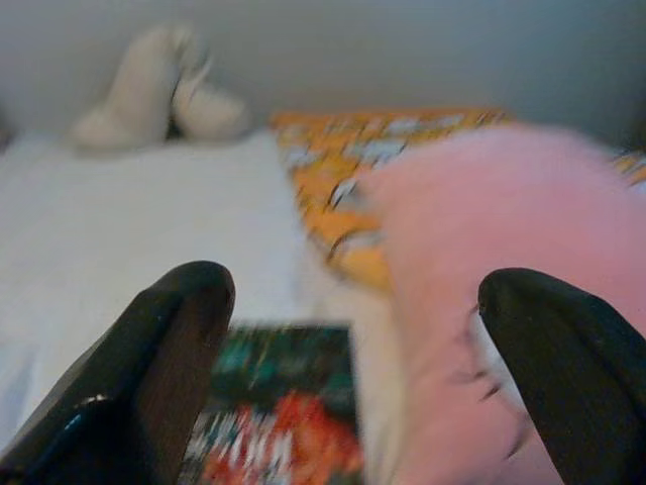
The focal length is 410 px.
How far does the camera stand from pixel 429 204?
0.380 metres

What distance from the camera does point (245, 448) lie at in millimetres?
311

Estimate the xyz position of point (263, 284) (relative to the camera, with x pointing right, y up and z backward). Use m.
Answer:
(-0.083, -0.054, -0.525)

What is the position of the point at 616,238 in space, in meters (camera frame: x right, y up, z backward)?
(0.208, 0.002, -0.296)

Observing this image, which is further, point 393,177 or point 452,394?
point 393,177

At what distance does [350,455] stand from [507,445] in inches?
4.75

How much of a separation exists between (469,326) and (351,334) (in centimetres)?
16.6

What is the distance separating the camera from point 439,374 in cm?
26.9

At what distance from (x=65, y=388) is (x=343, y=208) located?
0.647m

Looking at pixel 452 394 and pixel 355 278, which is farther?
pixel 355 278

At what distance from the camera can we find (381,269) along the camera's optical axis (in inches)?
19.91

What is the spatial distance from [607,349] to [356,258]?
0.471 metres

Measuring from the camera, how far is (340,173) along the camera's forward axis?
88.0cm

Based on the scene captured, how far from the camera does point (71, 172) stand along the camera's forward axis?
0.952 metres

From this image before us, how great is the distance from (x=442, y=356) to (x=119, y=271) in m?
0.467

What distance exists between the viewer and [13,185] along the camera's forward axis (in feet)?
2.920

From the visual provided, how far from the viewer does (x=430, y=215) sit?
1.207 ft

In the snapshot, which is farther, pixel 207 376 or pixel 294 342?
pixel 294 342

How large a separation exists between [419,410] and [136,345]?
0.241 m

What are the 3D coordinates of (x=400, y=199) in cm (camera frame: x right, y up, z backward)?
(7.3, 4.4, -42.2)

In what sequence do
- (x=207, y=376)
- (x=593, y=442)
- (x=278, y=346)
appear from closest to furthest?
(x=593, y=442) → (x=207, y=376) → (x=278, y=346)

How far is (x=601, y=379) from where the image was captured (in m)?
0.064

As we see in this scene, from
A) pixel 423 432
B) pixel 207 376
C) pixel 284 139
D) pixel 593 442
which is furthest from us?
pixel 284 139
